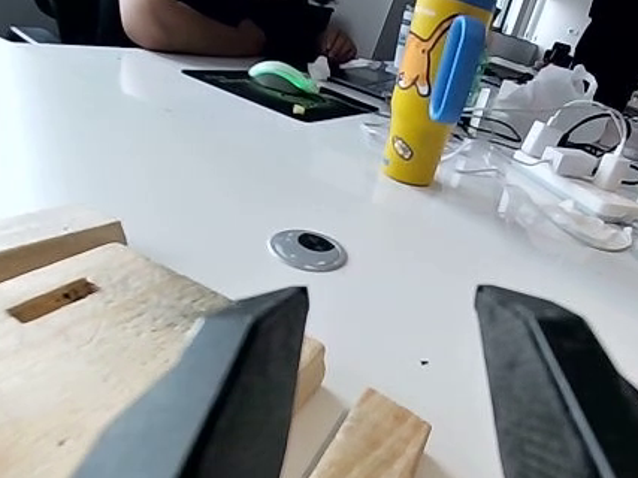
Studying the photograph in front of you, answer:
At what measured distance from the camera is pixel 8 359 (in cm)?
18.2

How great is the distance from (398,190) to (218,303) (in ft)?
1.106

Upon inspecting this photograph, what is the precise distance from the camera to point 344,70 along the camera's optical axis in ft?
3.871

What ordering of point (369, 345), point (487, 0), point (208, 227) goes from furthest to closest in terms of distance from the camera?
1. point (487, 0)
2. point (208, 227)
3. point (369, 345)

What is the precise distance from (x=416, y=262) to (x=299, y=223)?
0.105m

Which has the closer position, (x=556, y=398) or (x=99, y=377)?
(x=556, y=398)

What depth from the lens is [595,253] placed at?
482 millimetres

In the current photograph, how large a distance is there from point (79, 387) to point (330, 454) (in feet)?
0.313

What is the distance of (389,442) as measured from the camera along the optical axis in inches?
6.90

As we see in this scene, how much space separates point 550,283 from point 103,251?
35.2 cm

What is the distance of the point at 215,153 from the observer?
503 millimetres

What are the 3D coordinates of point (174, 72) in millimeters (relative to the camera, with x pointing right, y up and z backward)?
(-227, 262, -793)

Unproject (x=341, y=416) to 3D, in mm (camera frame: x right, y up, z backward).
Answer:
(10, -85, -212)

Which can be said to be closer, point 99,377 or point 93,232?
point 99,377

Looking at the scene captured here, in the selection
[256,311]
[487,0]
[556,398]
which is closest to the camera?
[556,398]

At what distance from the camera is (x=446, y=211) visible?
49.7 centimetres

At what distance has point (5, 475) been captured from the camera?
0.142 m

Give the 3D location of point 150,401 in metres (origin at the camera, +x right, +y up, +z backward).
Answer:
(-0.023, -0.023, -0.065)

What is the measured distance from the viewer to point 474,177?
0.653m

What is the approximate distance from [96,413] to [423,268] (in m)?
0.261

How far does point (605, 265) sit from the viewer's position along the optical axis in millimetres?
456

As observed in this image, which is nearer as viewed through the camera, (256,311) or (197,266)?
(256,311)

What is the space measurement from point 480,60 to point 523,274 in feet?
0.701
